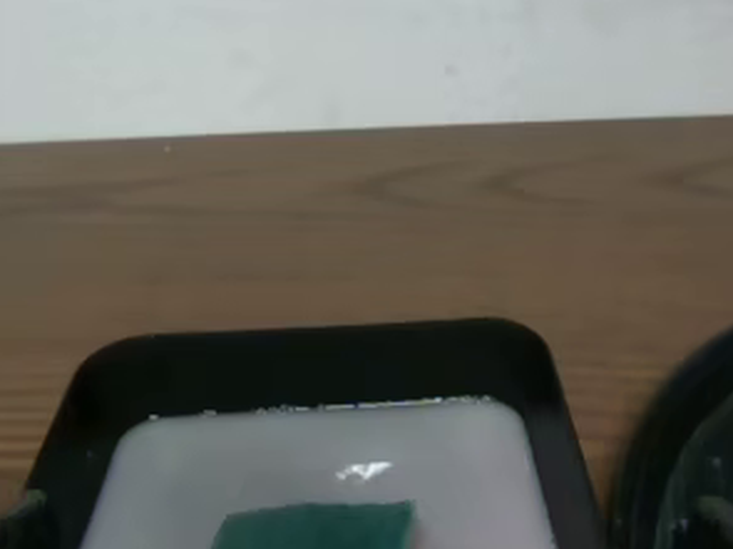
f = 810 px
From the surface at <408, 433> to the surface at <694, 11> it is 394 mm.
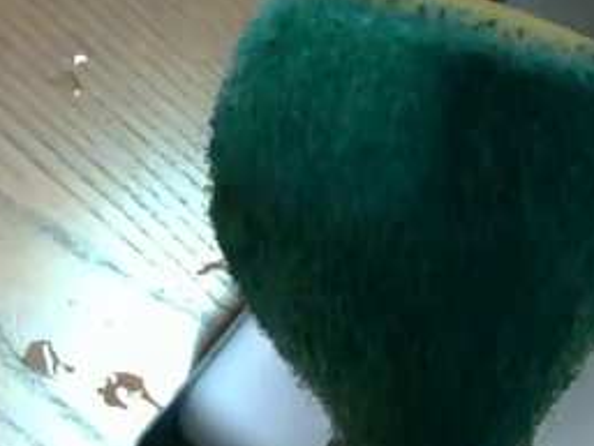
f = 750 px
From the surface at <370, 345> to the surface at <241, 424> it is 246 mm.
